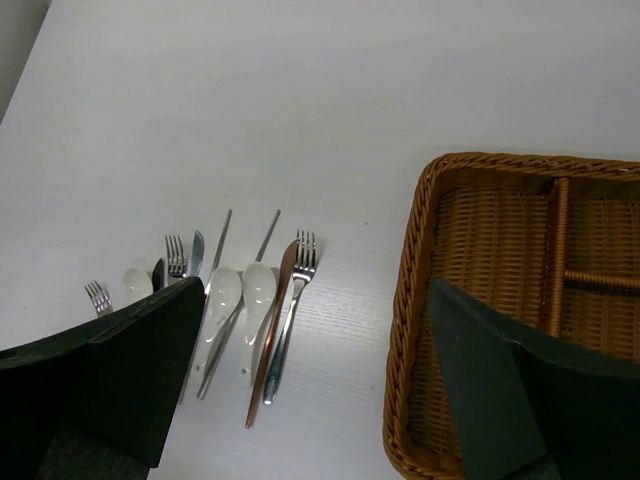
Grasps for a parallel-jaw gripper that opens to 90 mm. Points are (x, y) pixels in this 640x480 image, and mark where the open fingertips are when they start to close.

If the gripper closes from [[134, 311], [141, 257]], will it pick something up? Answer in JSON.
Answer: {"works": true}

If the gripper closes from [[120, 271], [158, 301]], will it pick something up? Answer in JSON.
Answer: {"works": true}

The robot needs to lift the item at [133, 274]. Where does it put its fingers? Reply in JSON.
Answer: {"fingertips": [[137, 263], [143, 301]]}

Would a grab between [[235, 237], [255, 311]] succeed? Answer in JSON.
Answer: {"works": false, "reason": "slips"}

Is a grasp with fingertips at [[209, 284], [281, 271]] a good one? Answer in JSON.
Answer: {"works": true}

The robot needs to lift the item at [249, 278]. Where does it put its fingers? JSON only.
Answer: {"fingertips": [[209, 278], [282, 275]]}

